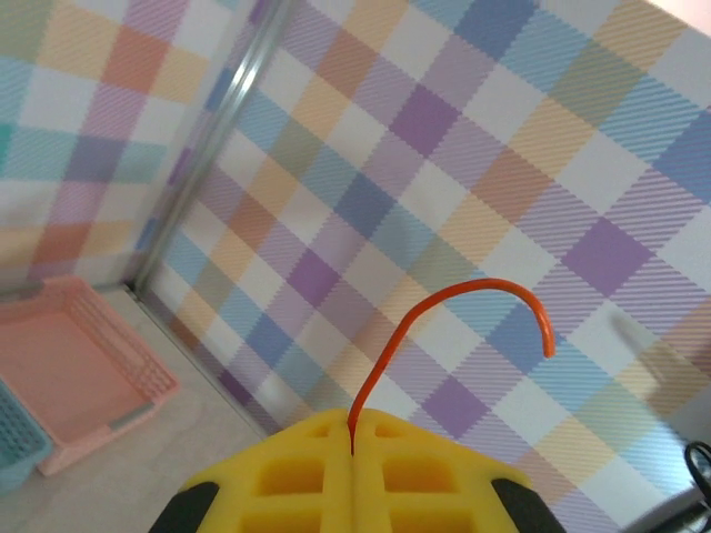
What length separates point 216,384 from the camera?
912mm

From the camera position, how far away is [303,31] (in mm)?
782

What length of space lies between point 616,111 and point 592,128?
35 mm

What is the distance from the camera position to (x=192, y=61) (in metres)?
0.729

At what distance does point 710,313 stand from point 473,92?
18.39 inches

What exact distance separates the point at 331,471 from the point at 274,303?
837 mm

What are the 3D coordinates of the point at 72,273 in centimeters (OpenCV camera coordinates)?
(-54.3, 1.1, 84.9)

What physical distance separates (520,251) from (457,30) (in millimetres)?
362

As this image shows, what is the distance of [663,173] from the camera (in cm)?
60.1

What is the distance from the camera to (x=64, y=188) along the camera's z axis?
2.311ft

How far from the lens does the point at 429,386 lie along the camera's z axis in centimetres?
78.4

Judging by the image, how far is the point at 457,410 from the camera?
2.527ft

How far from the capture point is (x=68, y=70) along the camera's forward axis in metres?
0.581

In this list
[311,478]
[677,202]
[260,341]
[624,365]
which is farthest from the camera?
[260,341]

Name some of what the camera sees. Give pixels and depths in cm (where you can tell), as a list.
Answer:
- orange-red cable [441,294]
- pink basket [78,368]: 73.5 cm

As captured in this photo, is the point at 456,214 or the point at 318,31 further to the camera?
the point at 318,31

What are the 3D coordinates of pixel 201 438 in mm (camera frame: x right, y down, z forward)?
(-263, 304, 774)

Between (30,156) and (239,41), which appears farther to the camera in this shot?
(239,41)
